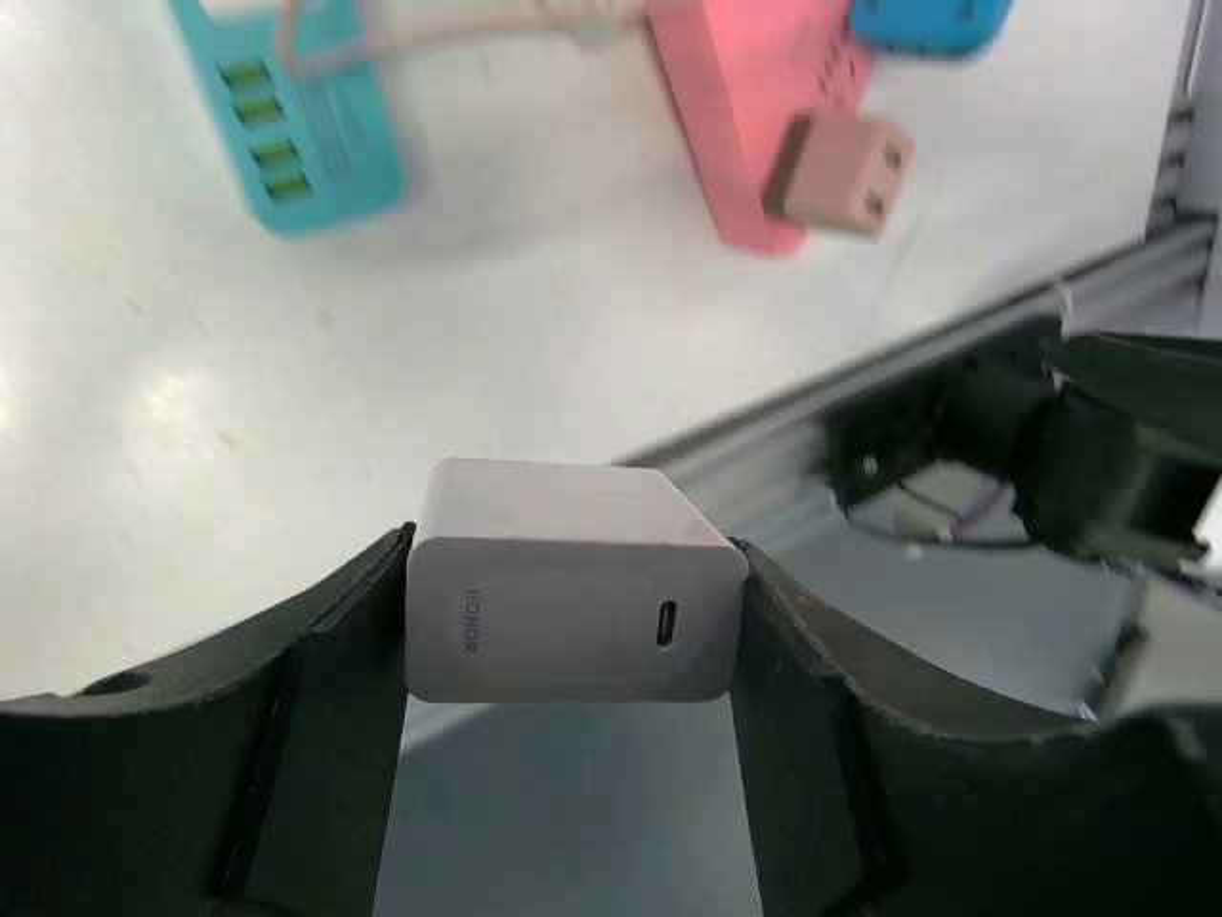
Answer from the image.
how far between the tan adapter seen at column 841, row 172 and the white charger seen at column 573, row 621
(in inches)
9.1
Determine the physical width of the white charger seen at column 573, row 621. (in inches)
2.1
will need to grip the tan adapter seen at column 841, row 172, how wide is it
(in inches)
2.0
